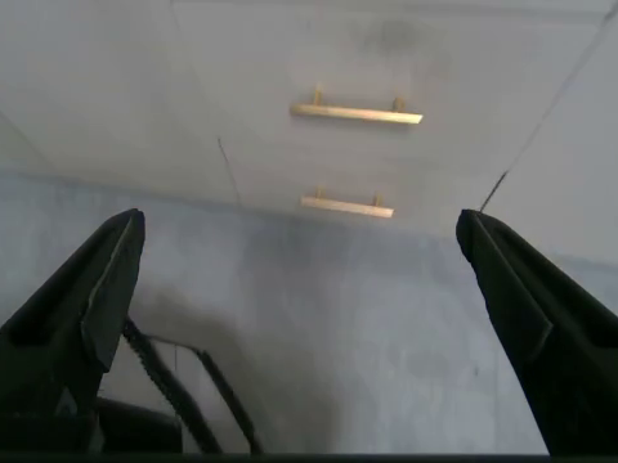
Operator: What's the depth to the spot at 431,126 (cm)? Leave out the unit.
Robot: 53.3
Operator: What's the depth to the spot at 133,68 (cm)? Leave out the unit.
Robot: 52.0
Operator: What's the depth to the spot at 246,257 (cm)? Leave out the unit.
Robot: 87.1
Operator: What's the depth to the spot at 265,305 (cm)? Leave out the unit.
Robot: 82.9
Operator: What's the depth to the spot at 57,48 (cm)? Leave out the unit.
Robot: 51.2
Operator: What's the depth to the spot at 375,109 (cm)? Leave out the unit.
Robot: 52.1
